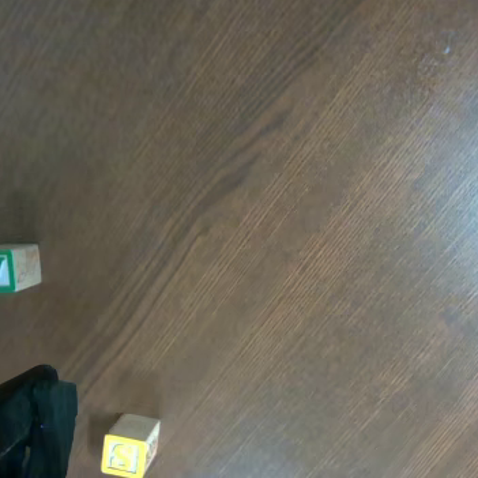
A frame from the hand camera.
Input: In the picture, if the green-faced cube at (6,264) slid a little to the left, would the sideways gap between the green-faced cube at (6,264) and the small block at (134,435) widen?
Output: Yes.
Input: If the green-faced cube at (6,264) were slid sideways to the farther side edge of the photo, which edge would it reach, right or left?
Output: Right.
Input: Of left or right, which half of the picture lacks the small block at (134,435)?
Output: Right.
